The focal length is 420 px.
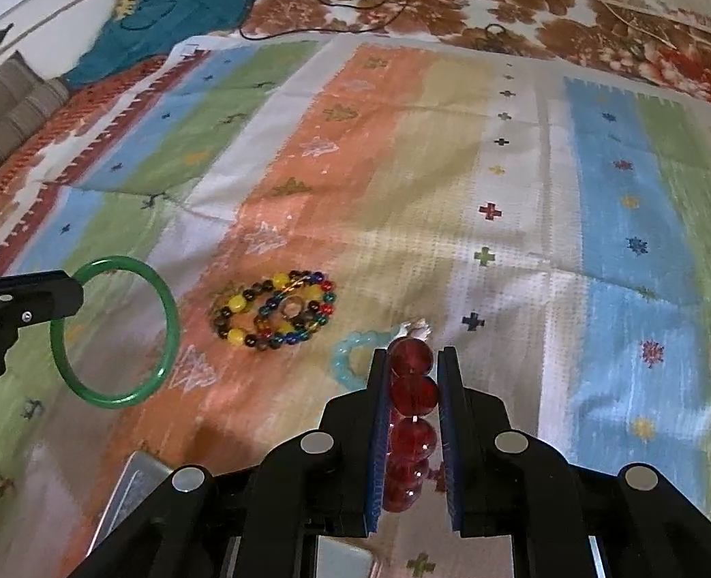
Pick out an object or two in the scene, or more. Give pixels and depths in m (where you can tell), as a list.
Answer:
- bangle (172, 326)
- grey metal box (136, 490): 0.190 m
- pale blue bead bracelet (343, 356)
- red bead bracelet (416, 394)
- multicoloured bead bracelet (273, 313)

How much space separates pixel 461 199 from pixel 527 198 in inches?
2.44

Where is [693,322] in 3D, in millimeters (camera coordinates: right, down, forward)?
(271, 32, 259)

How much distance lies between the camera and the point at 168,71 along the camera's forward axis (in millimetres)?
642

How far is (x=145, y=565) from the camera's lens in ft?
0.17

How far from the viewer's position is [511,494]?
65mm

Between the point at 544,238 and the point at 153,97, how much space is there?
24.43 inches

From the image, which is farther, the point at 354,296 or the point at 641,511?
the point at 354,296

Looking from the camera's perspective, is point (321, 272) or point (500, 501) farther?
point (321, 272)

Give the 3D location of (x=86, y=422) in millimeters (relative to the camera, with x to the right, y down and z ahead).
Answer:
(-212, 104, 265)

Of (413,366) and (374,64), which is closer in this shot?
(413,366)

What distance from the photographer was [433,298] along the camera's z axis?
0.31 meters

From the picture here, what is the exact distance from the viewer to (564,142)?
15.91 inches

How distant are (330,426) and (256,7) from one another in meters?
0.93

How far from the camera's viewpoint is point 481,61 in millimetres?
535

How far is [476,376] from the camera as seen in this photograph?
0.877ft

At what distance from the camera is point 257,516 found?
5.9cm

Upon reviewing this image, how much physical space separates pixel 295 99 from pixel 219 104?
11.6cm
